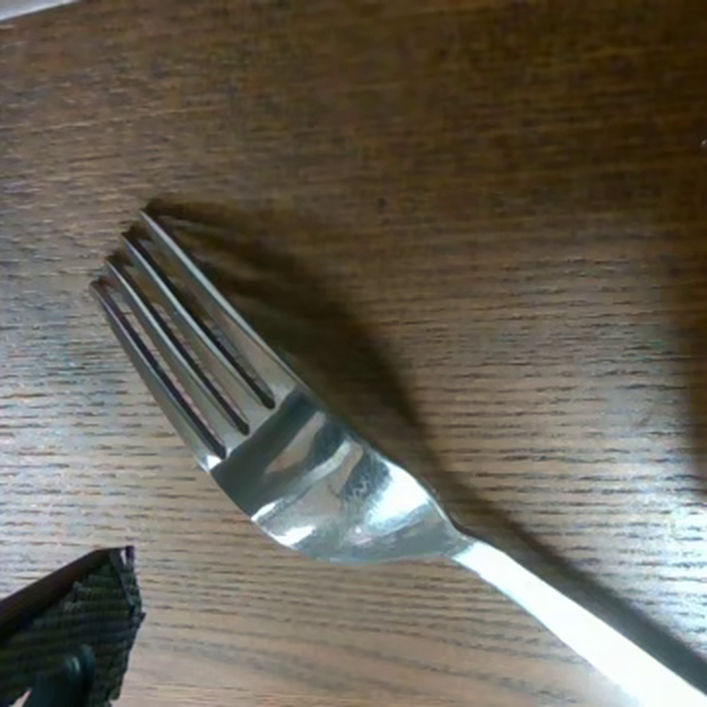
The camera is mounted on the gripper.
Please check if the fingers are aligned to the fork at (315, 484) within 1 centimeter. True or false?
False.
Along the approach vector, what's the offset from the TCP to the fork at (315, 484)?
About 0.014 meters, forward only.
